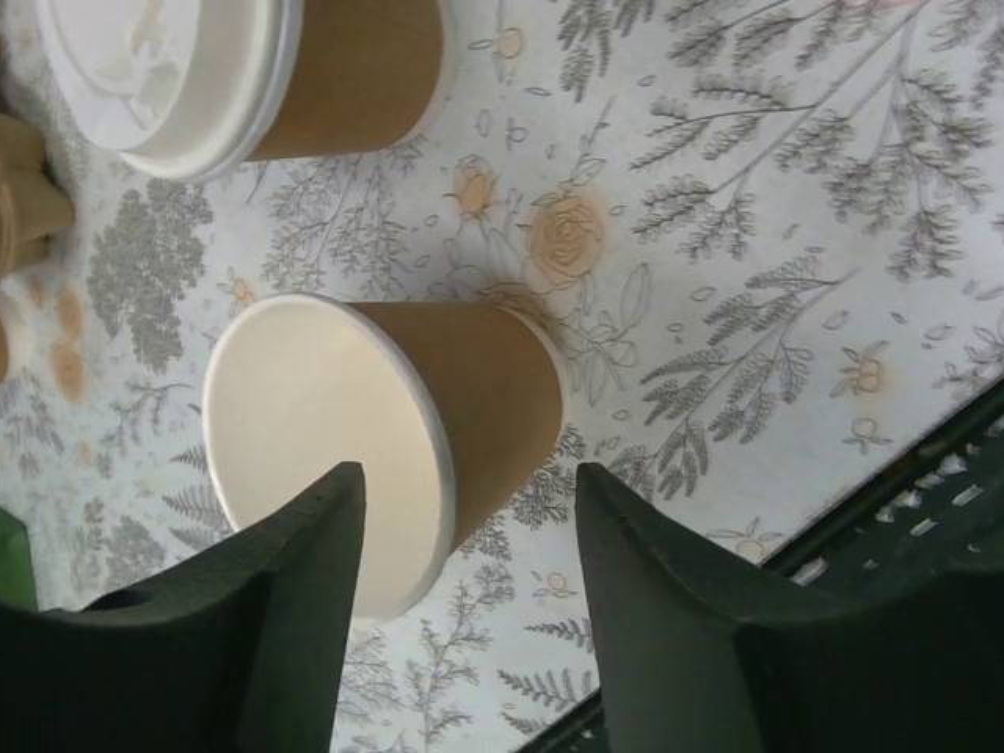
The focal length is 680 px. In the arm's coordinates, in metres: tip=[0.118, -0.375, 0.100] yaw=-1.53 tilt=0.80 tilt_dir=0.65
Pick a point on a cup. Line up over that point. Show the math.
Cup: at (408, 388)
Where the gripper would land: (613, 386)
Offset right in the picture ≈ -0.014 m
Offset up in the picture ≈ 0.018 m
Picture right, in the arm's axes = (cos(yaw), sin(yaw)) = (cos(-1.53), sin(-1.53)) = (0.041, -0.999)
Picture up, in the arm's axes = (-sin(yaw), cos(yaw)) = (0.999, 0.041)
Move = offset right · picture right + offset up · picture up = -0.014 · (0.041, -0.999) + 0.018 · (0.999, 0.041) = (0.017, 0.015) m
New position = tip + move = (0.118, -0.375) + (0.017, 0.015) = (0.135, -0.360) m
Distance to move = √(0.017² + 0.015²) = 0.023 m
Lined up before moving (within 0.02 m)? 0.023 ≥ 0.02, so no
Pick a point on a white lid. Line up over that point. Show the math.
White lid: at (173, 69)
Where the gripper would land: (613, 386)
Offset right in the picture ≈ -0.071 m
Offset up in the picture ≈ 0.086 m
Picture right, in the arm's axes = (cos(yaw), sin(yaw)) = (cos(-1.53), sin(-1.53)) = (0.041, -0.999)
Picture up, in the arm's axes = (-sin(yaw), cos(yaw)) = (0.999, 0.041)
Move = offset right · picture right + offset up · picture up = -0.071 · (0.041, -0.999) + 0.086 · (0.999, 0.041) = (0.083, 0.074) m
New position = tip + move = (0.118, -0.375) + (0.083, 0.074) = (0.201, -0.301) m
Distance to move = √(0.083² + 0.074²) = 0.111 m
Lined up before moving (within 0.02 m)? 0.111 ≥ 0.02, so no
